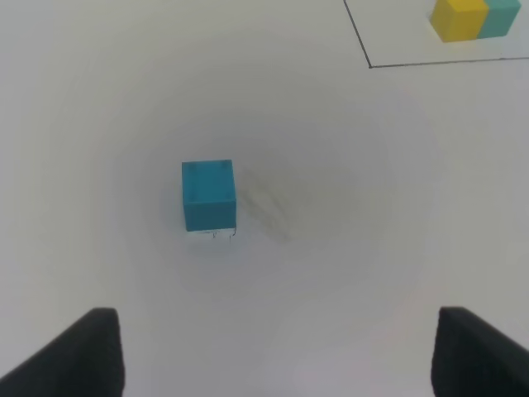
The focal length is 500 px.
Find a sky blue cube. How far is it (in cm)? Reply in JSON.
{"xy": [208, 181], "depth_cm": 37.0}
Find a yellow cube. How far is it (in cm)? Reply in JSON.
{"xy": [458, 20], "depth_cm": 51.8}
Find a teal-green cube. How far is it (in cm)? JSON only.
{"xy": [502, 11], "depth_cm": 52.1}
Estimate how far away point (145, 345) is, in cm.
34.0
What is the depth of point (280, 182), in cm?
42.2
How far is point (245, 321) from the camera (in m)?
0.353
